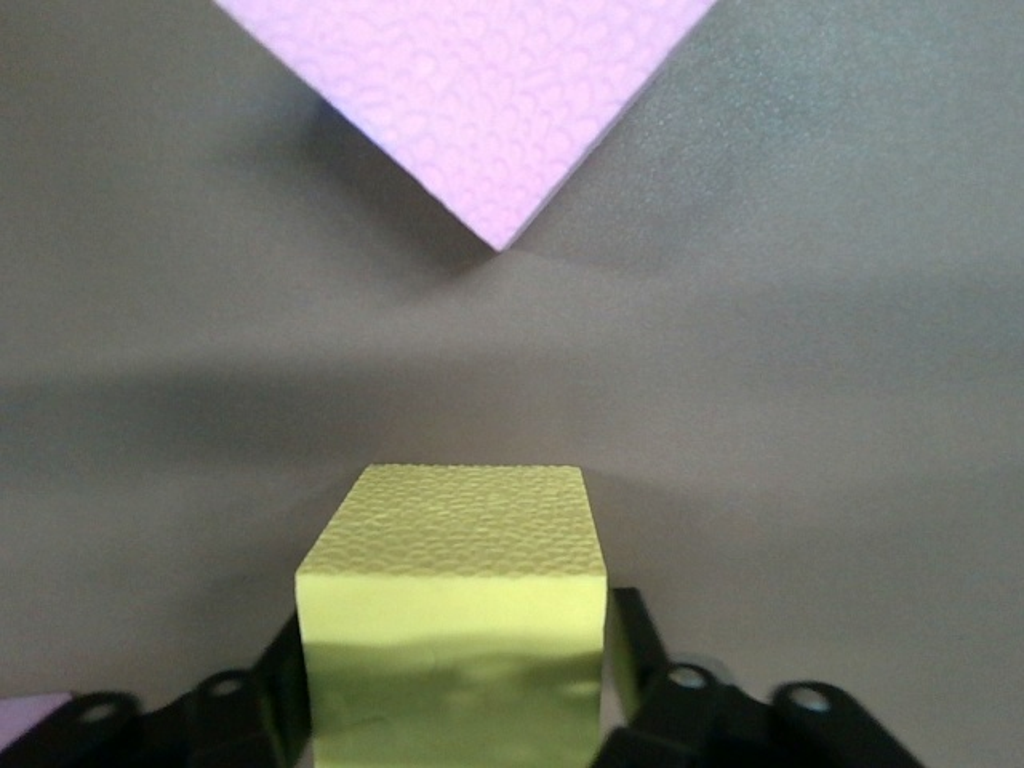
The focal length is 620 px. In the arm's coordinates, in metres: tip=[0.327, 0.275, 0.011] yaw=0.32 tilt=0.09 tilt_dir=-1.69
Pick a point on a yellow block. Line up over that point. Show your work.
Yellow block: pixel (456, 632)
Spot straight below the gripper: (474, 611)
Error right in the picture ≈ 0.002 m
Error up in the picture ≈ 0.024 m (measured in the arm's xy plane; from this camera angle, the point appears below the landing spot)
Picture right, in the arm's axes = (cos(yaw), sin(yaw)) = (cos(0.32), sin(0.32)) = (0.949, 0.315)
Picture up, in the arm's axes = (-sin(yaw), cos(yaw)) = (-0.315, 0.949)
Move = error right × picture right + error up × picture up = 0.002 × (0.949, 0.315) + 0.024 × (-0.315, 0.949) = (-0.006, 0.023) m
Target = tip + move = (0.327, 0.275) + (-0.006, 0.023) = (0.321, 0.298) m
Distance to move = √((-0.006)² + 0.023²) = 0.024 m
Lined up to begin with (within 0.02 m)? 0.024 ≥ 0.02, so no
